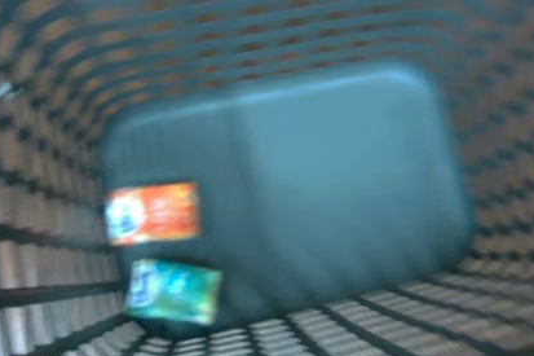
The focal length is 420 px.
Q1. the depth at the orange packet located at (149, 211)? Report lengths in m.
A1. 0.381 m, roughly.

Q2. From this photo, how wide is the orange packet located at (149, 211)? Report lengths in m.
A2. Best guess: 0.049 m.

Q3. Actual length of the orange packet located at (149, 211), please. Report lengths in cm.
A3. Maybe 8.1 cm.

